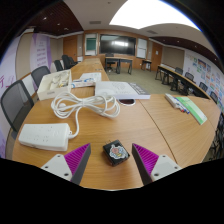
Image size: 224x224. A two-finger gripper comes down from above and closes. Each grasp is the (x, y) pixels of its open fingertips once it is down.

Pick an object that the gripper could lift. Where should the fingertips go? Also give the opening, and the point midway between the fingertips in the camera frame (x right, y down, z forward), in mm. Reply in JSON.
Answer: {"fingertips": [[103, 160], [126, 148]], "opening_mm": 66, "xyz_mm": [8, 106, 197]}

